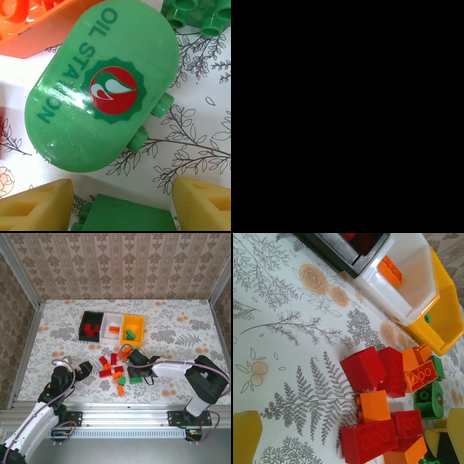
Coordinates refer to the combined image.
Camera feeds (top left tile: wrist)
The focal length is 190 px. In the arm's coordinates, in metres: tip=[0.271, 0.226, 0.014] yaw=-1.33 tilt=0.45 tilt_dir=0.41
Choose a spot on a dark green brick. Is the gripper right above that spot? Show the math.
Dark green brick: at (125, 215)
Spot straight below the gripper: (124, 185)
Gap right in the image ~ 0.002 m
Gap up in the image ~ -0.010 m
Image right, in the arm's axes = (cos(yaw), sin(yaw)) = (cos(-1.33), sin(-1.33)) = (0.238, -0.971)
Image up, in the arm's axes = (-sin(yaw), cos(yaw)) = (0.971, 0.238)
Move = gap right * image right + gap up * image up = 0.002 * (0.238, -0.971) + (-0.010) * (0.971, 0.238) = (-0.009, -0.004) m
New position = tip + move = (0.271, 0.226) + (-0.009, -0.004) = (0.262, 0.222) m
Distance to move = sqrt((-0.009)**2 + (-0.004)**2) = 0.010 m
Lined up (within 0.02 m)? 0.010 < 0.02, so yes
